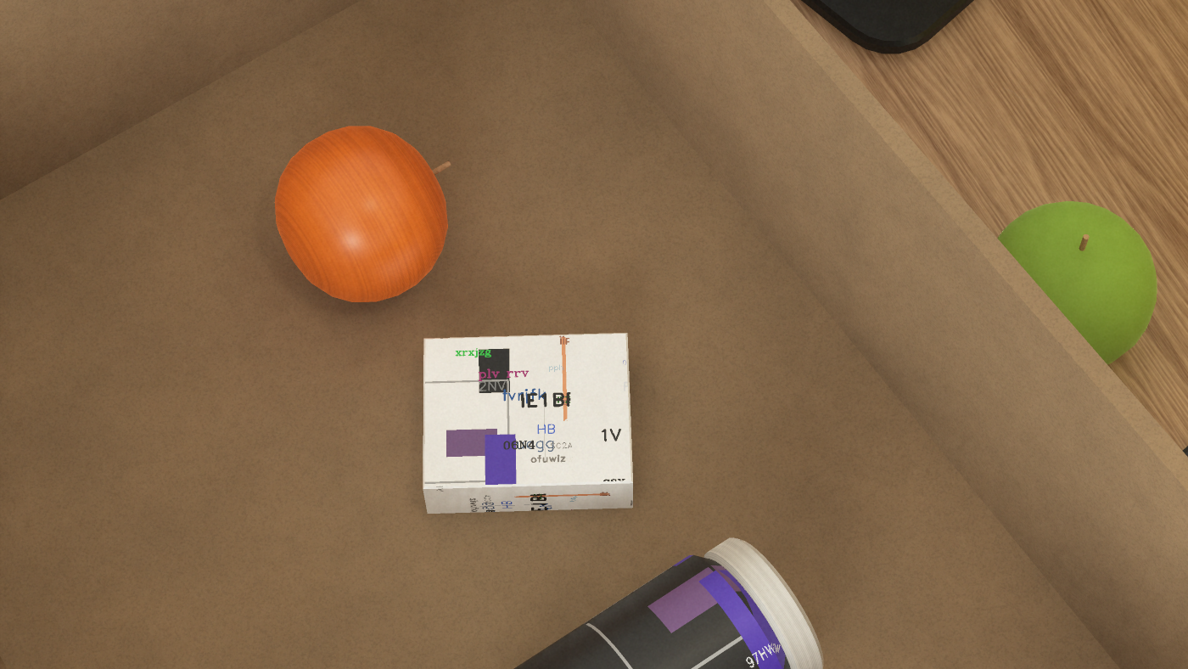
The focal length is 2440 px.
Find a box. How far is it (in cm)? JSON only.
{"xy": [527, 423], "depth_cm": 103.8}
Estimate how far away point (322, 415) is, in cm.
107.1
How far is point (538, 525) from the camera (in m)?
1.046
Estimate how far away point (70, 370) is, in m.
1.082
